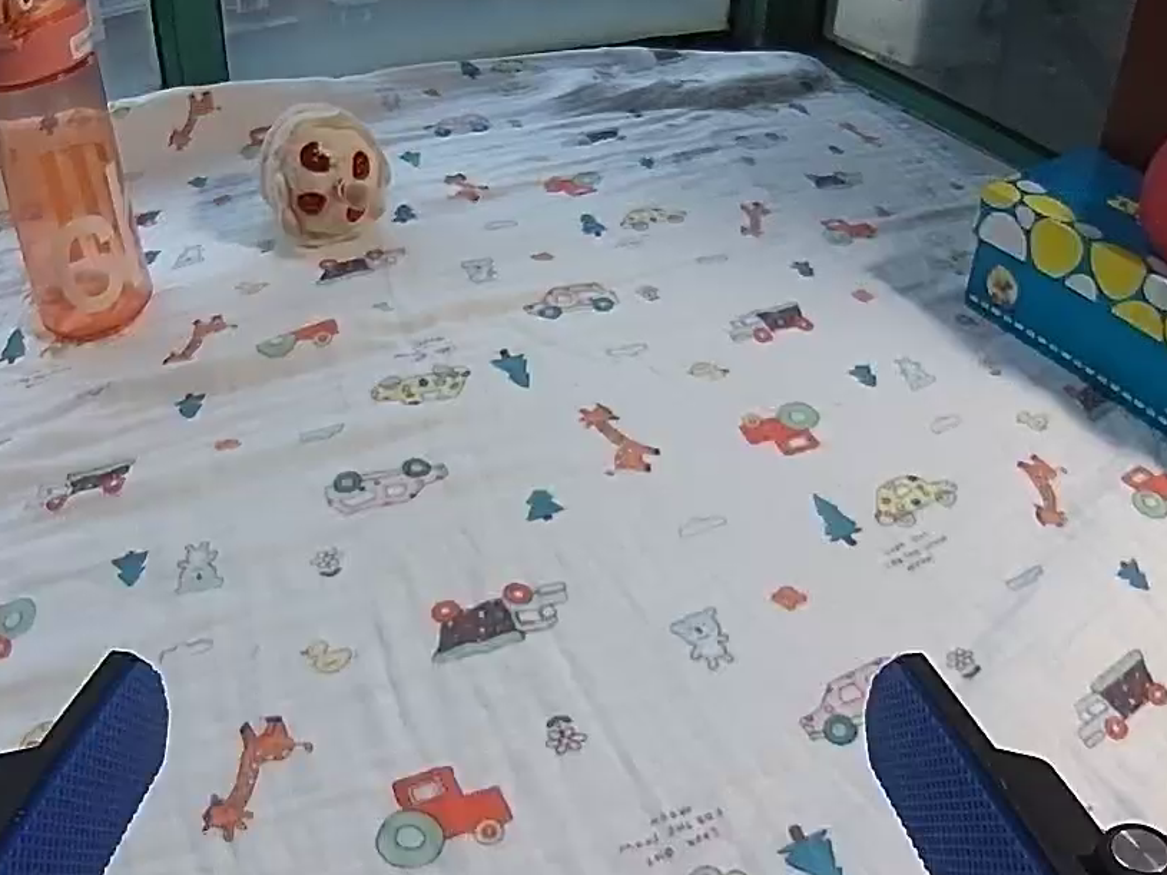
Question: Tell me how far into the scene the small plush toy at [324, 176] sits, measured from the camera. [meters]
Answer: 0.515

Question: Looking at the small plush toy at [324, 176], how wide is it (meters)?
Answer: 0.076

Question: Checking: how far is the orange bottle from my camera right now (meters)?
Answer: 0.360

